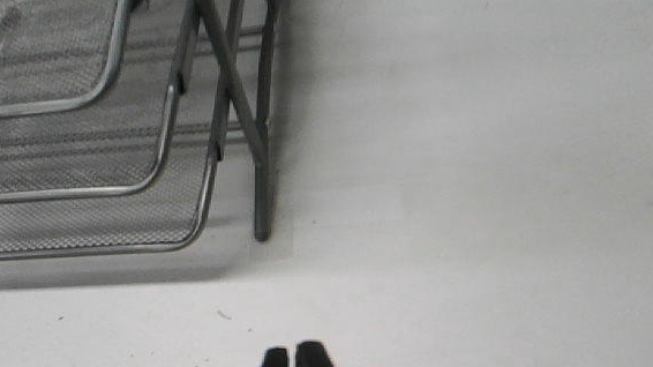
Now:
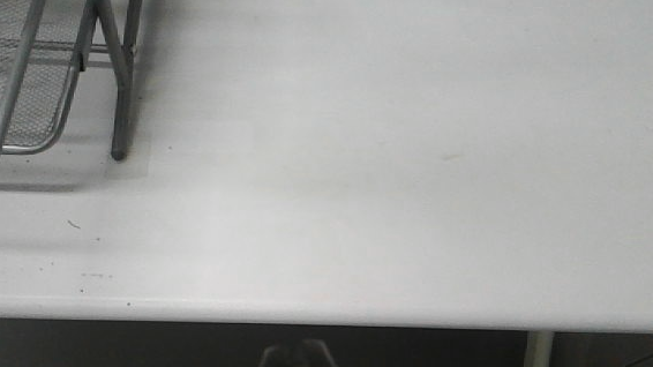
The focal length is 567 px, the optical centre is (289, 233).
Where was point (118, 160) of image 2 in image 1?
[262, 242]
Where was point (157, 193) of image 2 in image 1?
[305, 274]
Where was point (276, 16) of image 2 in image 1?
[414, 62]
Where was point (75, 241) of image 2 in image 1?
[227, 334]
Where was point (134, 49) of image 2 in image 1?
[267, 122]
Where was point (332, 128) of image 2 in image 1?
[495, 180]
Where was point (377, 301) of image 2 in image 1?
out of view
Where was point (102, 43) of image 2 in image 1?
[236, 121]
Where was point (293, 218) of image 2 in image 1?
[462, 292]
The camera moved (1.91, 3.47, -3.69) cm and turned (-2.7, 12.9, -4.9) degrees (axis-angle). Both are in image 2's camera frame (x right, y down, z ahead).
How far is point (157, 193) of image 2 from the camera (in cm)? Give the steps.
Same point in image 1: (305, 274)
Lens distortion: small
Corrected for the turn = (305, 274) rotated by (2.7, -12.9, 4.9) degrees = (174, 243)
Parallax in y = 243 − 193 = 50 px
Pixels from centre = 243 − 233 = 10 px
Depth = (focal length × move down − pixels from centre × move ahead) / parallax = (567 × 3.47 − 10 × (-3.69)) / 50 = (1967.49 − (-36.9)) / 50 = 2004.39 / 50 = 40.1 cm
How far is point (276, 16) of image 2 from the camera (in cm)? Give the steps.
Same point in image 1: (414, 62)
Lens distortion: small
Corrected for the turn = (414, 62) rotated by (2.7, -12.9, 4.9) degrees = (300, 43)
Parallax in y = 43 − 16 = 27 px
Pixels from centre = 43 − 233 = -190 px
Depth = (focal length × move down − pixels from centre × move ahead) / parallax = (567 × 3.47 − (-190) × (-3.69)) / 27 = (1967.49 − 701.1) / 27 = 1266.39 / 27 = 46.9 cm
